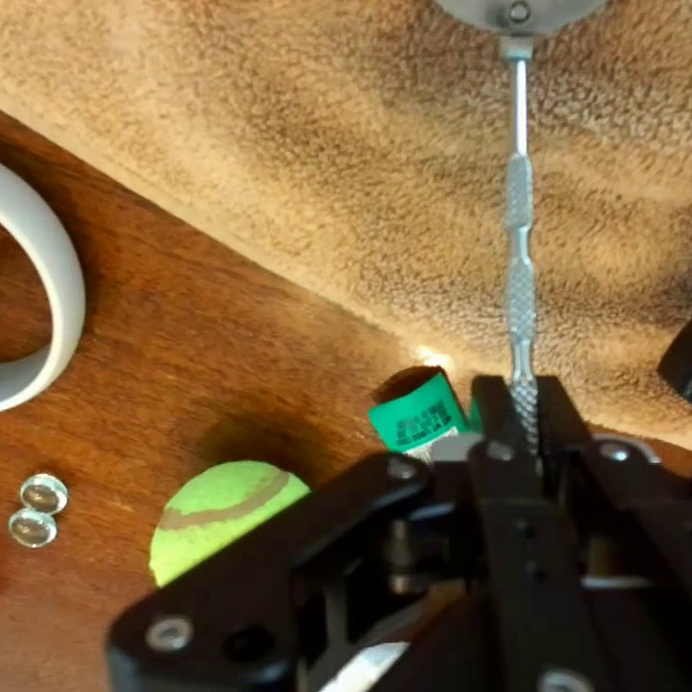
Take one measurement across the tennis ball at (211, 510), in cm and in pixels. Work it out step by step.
True size ≈ 5.2 cm
Edge pixels: (149, 550), (278, 468)
Size in the image = √((278 − 149)² + (550 − 468)²) = 153 px
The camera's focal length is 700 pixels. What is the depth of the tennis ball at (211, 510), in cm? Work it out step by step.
Distance = focal length × true size ÷ size in the image = 700 × 5.2 ÷ 153 = 23.8 cm
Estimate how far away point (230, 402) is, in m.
0.272
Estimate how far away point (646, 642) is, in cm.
8.5
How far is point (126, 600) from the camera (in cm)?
32.4
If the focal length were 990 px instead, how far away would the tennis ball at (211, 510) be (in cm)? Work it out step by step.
Distance = focal length × true size ÷ size in the image = 990 × 5.2 ÷ 153 = 33.6 cm
